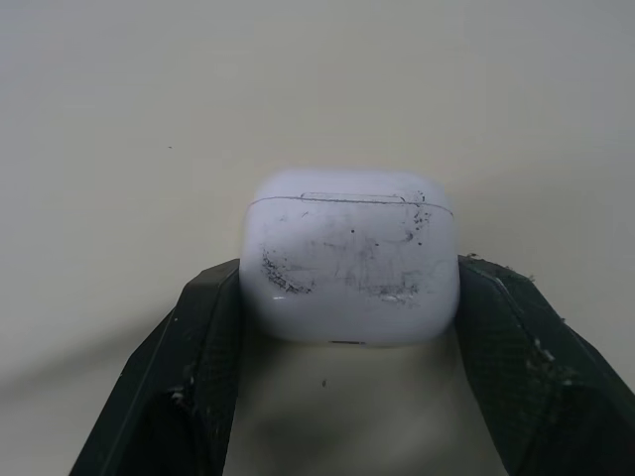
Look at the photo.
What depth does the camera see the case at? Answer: roughly 8 cm
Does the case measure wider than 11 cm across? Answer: no
